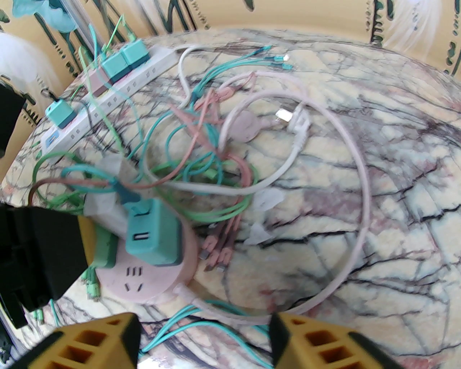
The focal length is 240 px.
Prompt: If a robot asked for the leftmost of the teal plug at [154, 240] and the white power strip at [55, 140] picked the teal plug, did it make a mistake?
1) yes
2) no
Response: 1)

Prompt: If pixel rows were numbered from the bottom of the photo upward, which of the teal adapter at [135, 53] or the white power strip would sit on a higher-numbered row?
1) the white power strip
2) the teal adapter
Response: 2)

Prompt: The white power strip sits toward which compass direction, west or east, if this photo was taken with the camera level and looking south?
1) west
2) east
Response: 2)

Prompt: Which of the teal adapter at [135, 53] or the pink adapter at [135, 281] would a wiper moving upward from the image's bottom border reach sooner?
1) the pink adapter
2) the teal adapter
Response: 1)

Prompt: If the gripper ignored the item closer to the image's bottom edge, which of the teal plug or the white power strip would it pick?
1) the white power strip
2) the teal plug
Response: 1)

